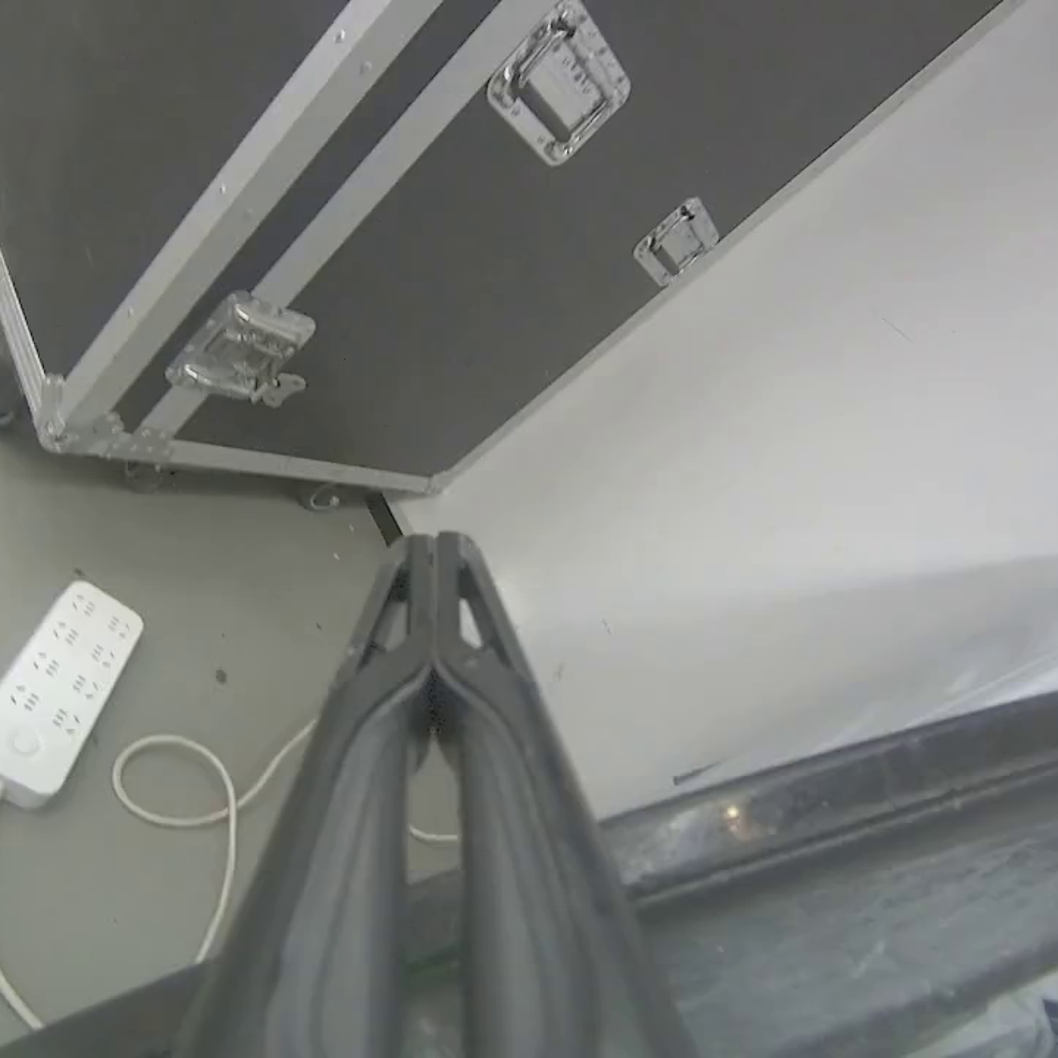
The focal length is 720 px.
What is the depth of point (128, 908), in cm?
65.3
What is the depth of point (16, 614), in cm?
76.4
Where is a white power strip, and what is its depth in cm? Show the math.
Location: (16, 751)
Opposite edges: (6, 673), (90, 730)
Apparent size = sqrt((90 - 6)^2 + (730 - 673)^2) = 102 px
True size: about 9.7 cm
Depth = focal length * true size / apparent size = 720 * 9.7 / 102 = 68.5 cm
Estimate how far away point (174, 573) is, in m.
0.96
